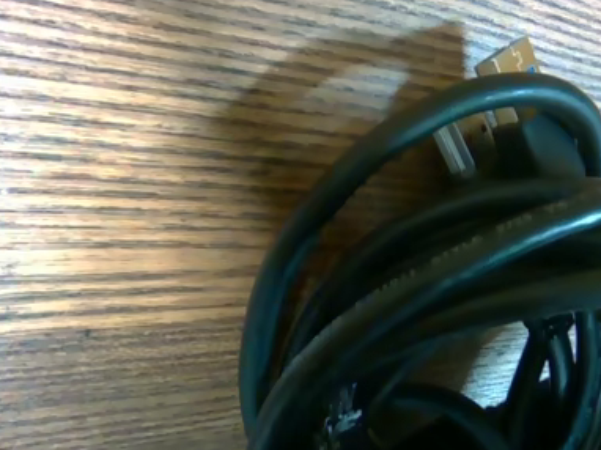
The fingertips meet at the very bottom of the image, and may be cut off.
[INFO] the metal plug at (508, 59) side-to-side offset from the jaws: Right by 0.036 m.
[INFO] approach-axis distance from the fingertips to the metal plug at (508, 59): 0.038 m.
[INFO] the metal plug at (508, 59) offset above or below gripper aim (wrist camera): Up by 0.064 m.
